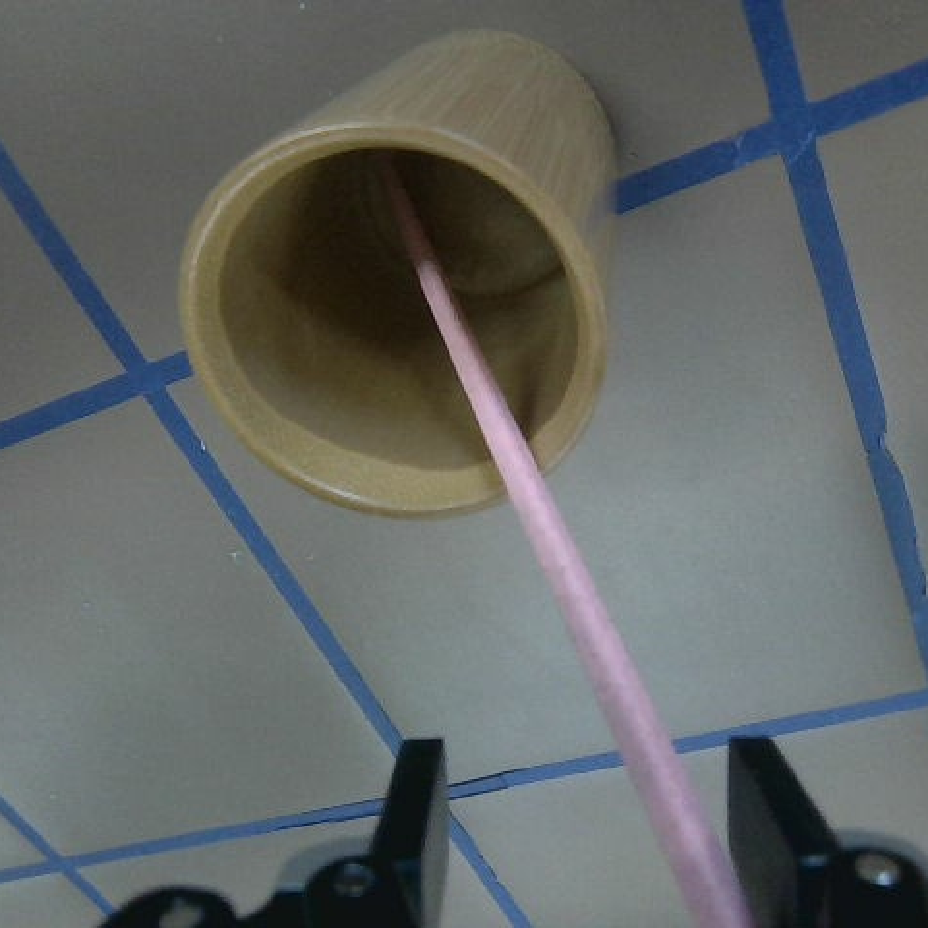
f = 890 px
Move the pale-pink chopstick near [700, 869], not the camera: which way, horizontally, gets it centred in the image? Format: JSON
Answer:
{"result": "left"}
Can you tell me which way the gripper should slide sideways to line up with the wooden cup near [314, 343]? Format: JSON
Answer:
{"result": "left"}
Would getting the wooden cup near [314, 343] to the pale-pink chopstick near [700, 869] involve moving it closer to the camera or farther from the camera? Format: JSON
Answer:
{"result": "closer"}
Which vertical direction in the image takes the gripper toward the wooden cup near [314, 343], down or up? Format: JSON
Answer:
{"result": "up"}
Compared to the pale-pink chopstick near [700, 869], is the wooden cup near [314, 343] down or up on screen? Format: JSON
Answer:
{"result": "up"}
